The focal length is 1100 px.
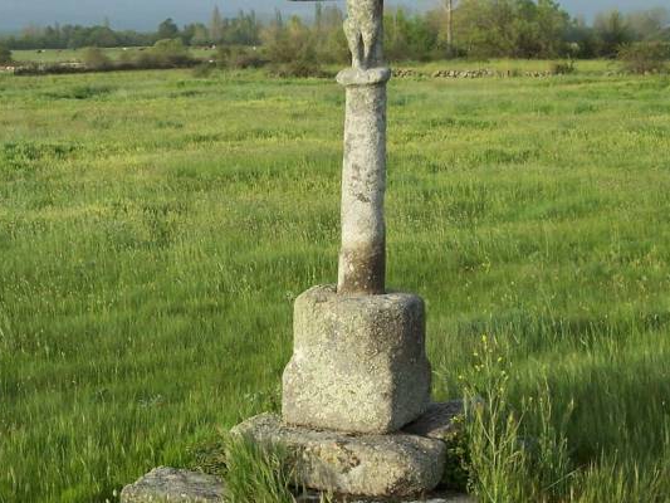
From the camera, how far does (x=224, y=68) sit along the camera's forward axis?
72.2 meters

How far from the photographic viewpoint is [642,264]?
10416 mm

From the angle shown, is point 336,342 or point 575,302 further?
point 575,302

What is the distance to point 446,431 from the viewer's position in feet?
16.9

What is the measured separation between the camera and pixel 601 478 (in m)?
4.81

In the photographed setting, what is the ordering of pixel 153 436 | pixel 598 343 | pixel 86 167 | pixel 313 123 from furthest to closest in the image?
pixel 313 123 > pixel 86 167 > pixel 598 343 > pixel 153 436

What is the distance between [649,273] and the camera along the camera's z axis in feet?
32.8

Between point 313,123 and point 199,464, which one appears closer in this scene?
point 199,464

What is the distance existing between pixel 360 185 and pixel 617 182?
1106 cm

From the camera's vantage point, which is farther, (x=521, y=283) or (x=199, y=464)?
(x=521, y=283)

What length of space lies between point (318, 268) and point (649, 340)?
12.5 feet

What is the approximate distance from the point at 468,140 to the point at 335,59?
53.8m

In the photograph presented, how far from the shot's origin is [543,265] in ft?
34.2

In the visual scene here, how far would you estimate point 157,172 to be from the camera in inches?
705

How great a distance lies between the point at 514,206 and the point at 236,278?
5035 mm

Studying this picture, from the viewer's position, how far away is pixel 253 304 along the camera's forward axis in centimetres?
912

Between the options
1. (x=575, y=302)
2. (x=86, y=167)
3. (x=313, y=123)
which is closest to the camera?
(x=575, y=302)

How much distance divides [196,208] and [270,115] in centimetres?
1725

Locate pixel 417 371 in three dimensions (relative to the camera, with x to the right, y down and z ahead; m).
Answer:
(0.39, 0.57, 5.20)

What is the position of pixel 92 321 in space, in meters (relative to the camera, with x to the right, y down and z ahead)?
(-1.90, 0.55, 8.61)

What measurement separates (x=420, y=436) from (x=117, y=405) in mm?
2168

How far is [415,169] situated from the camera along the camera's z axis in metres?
17.7

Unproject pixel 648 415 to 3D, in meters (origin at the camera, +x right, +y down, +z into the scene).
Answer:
(1.65, 0.87, 5.84)
